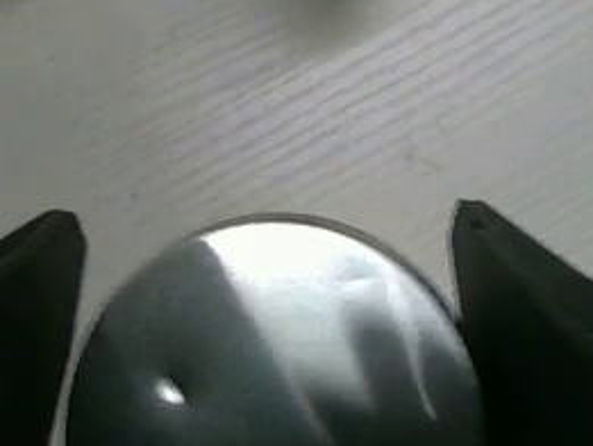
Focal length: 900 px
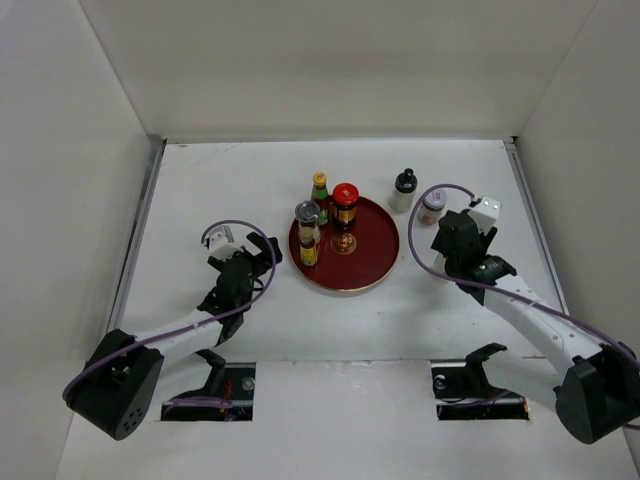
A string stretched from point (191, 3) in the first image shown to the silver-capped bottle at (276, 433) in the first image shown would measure 19.8 cm.
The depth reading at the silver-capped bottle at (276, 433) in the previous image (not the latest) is 10.5 cm.
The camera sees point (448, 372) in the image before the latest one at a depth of 10.8 cm.
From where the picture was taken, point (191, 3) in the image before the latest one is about 27.7 cm away.
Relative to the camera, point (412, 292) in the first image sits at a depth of 10.9 cm.
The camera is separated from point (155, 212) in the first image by 27.4 cm.
